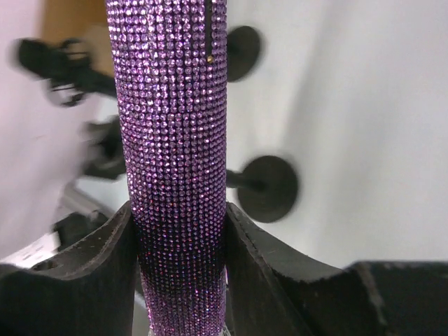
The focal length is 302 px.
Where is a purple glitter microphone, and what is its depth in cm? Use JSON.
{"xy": [175, 126], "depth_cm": 9.2}
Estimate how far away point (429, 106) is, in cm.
36.8
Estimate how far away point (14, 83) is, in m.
0.752
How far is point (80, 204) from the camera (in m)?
0.833
